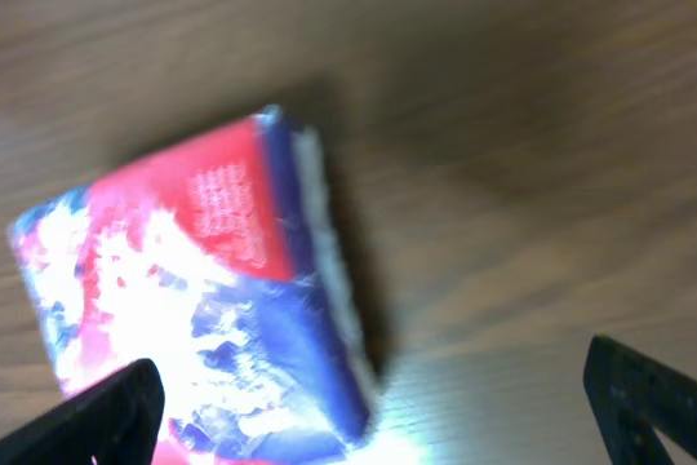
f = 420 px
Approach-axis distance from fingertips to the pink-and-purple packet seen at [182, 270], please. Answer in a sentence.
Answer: For the fingertips to be even with the pink-and-purple packet seen at [182, 270], the arm must advance 5.8 cm.
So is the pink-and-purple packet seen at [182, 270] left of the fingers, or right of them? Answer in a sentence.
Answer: To bring the tool in line with the pink-and-purple packet seen at [182, 270], nudge it left.
